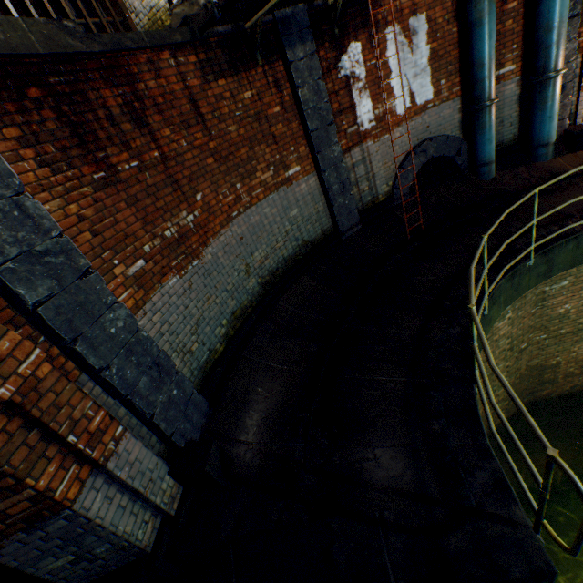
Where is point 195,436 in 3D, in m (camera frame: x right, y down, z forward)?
(-1.20, 1.82, 3.64)

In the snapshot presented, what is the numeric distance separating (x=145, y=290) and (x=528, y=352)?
812 cm

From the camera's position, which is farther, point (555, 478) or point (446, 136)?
point (555, 478)

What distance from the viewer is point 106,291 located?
2.92 m

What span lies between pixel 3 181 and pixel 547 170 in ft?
31.4

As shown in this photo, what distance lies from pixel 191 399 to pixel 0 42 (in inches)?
154

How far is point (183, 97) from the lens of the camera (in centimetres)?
420

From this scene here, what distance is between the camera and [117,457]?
107 inches

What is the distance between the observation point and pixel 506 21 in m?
6.14

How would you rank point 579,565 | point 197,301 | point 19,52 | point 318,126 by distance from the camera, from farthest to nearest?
point 579,565
point 318,126
point 197,301
point 19,52

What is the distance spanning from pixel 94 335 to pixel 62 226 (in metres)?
1.12

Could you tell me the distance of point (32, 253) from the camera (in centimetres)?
238

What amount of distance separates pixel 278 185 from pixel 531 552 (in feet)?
19.1

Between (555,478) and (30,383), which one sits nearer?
(30,383)

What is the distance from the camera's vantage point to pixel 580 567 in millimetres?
9188

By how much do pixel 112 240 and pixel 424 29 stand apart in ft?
24.3

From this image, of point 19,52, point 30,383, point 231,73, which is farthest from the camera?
point 231,73

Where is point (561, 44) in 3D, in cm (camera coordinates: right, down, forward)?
(541, -495, 584)

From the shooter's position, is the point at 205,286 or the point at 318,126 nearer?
the point at 205,286

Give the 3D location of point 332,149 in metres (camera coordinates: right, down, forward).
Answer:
(0.85, -2.98, 6.13)

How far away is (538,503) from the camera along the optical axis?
2.14 meters

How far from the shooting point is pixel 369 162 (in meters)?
6.92

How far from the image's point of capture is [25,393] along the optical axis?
7.16 feet
